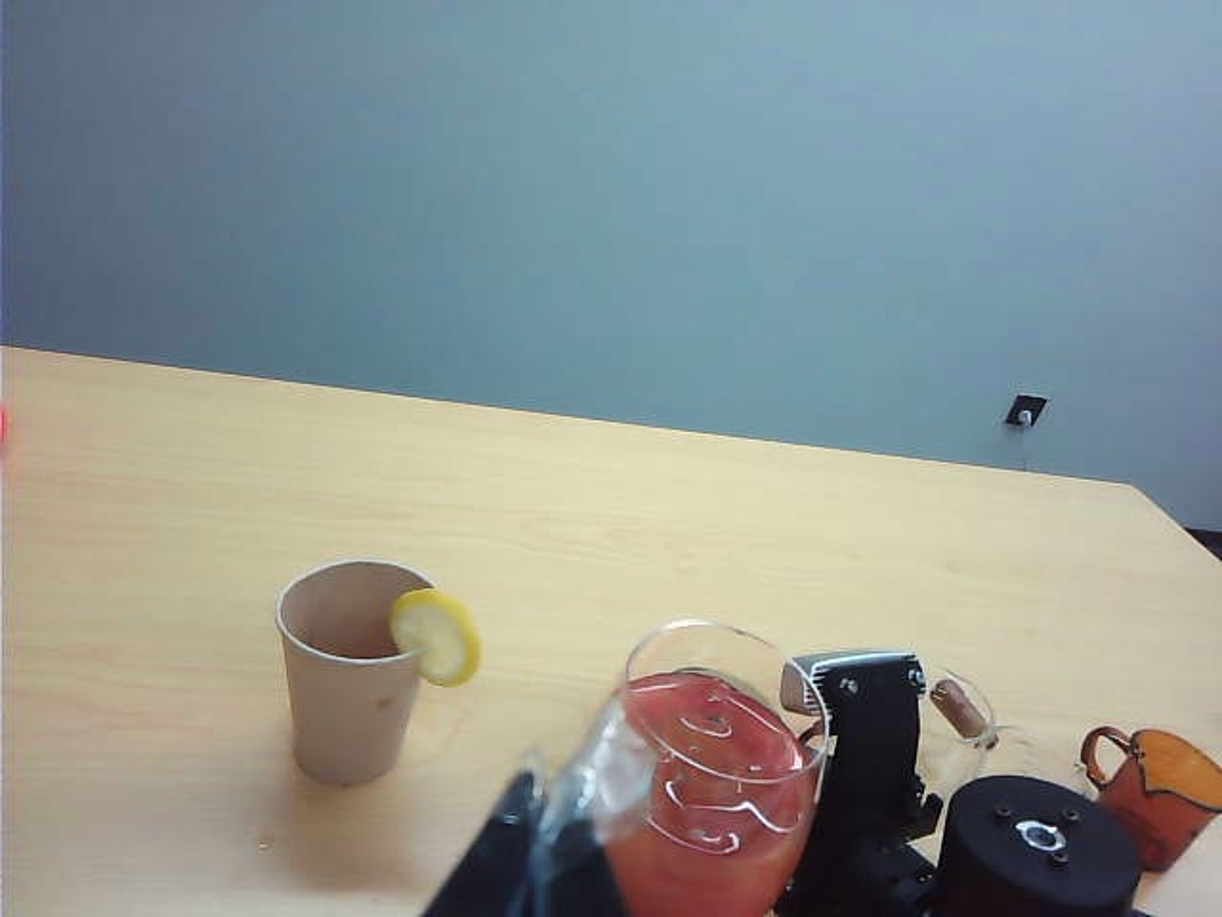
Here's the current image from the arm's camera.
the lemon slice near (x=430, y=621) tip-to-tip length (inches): 1.9
